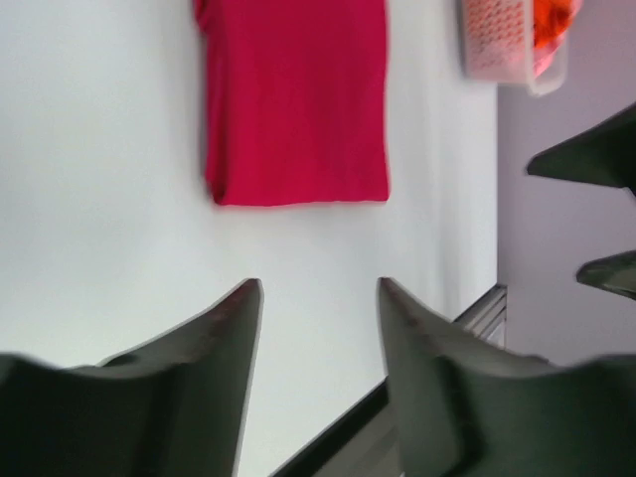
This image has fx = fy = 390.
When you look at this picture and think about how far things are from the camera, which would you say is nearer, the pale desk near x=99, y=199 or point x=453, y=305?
The pale desk near x=99, y=199 is closer.
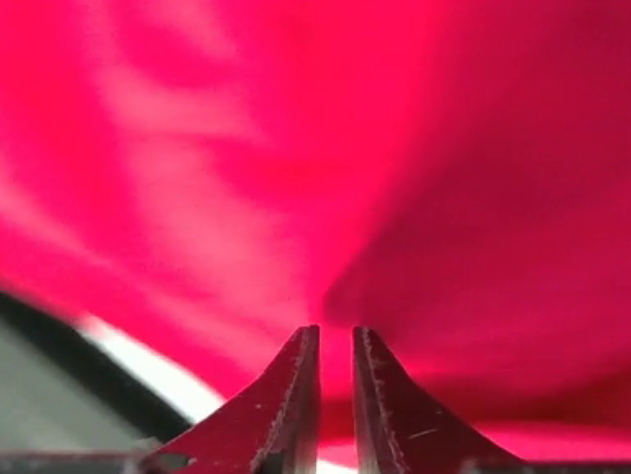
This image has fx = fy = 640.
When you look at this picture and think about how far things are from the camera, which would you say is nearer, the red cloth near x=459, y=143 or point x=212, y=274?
The red cloth near x=459, y=143 is closer.
